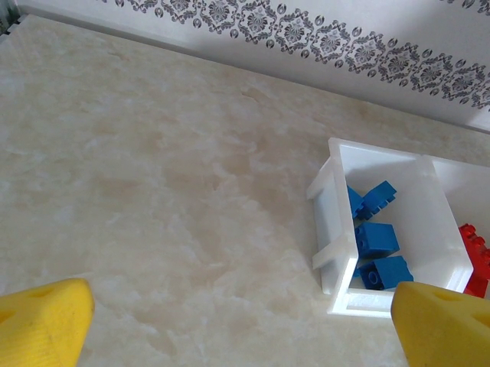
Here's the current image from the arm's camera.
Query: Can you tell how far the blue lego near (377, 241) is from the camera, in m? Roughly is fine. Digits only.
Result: 0.33
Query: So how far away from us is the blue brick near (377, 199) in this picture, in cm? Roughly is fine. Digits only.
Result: 35
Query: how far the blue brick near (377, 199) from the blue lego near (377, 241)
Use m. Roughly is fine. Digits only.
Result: 0.05
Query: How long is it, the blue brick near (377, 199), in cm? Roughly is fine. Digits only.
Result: 5
